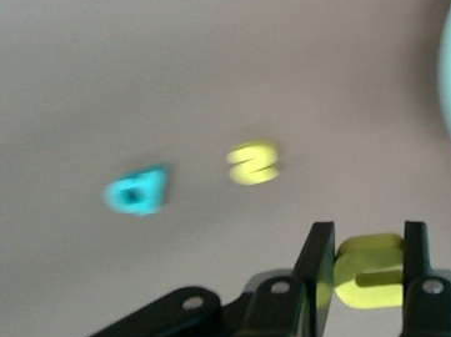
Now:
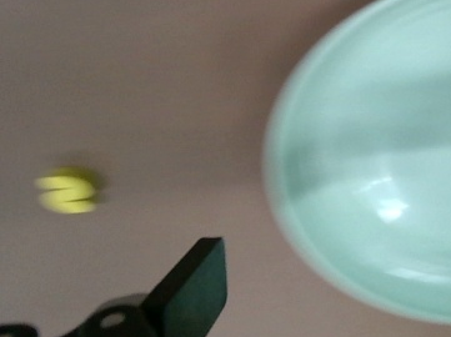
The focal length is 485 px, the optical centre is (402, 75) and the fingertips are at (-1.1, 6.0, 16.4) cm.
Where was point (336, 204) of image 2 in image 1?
out of view
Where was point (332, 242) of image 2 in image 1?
out of view
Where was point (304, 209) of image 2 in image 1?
out of view
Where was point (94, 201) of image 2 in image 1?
[278, 167]
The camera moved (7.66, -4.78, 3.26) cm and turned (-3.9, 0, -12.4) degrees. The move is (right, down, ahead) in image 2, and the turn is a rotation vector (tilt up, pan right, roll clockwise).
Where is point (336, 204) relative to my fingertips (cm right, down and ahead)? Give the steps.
Same point in image 1: out of view, so can't triangulate
Depth: about 23.9 cm
Right of the camera = (x - centre x) * depth / focal length = (336 - 402) * 23.9 / 485 = -3.3 cm
Down from the camera = (y - centre y) * depth / focal length = (204 - 75) * 23.9 / 485 = 6.4 cm
From the fingertips = (right, down, depth) - fingertips = (-3.3, 6.4, 23.9) - (-1.1, 6.0, 16.4) = (-2.2, 0.4, 7.5) cm
Between the fingers? no
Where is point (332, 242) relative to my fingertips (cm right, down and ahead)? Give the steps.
Same point in image 1: out of view, so can't triangulate
Depth: about 24.3 cm
Right of the camera = (x - centre x) * depth / focal length = (332 - 402) * 24.3 / 485 = -3.5 cm
Down from the camera = (y - centre y) * depth / focal length = (242 - 75) * 24.3 / 485 = 8.4 cm
From the fingertips = (right, down, depth) - fingertips = (-3.5, 8.4, 24.3) - (-1.1, 6.0, 16.4) = (-2.4, 2.4, 7.9) cm
Between the fingers? no
